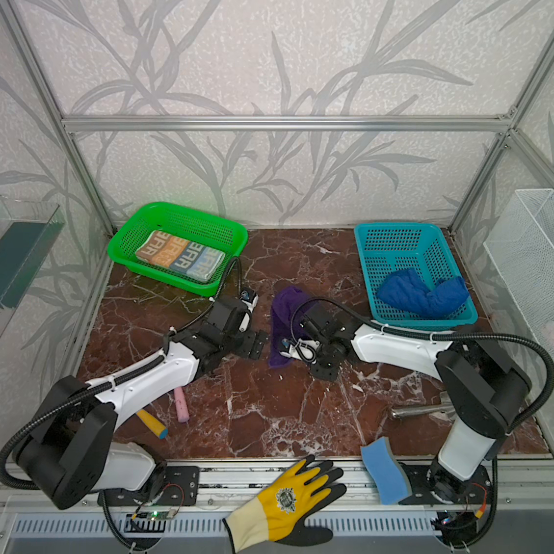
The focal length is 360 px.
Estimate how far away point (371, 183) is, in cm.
115.7
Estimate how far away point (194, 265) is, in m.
1.110
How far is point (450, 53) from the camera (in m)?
0.862
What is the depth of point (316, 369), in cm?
82.1
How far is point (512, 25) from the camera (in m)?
0.814
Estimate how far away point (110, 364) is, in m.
0.929
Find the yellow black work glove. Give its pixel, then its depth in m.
(281, 514), 0.700 m
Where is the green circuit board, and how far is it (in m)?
(137, 522), 0.735 m
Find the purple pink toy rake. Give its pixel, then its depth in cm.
(183, 415), 83.2 cm
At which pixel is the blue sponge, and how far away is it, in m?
(389, 477), 0.719 m
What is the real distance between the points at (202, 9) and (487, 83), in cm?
71.5
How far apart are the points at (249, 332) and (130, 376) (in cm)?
31.9
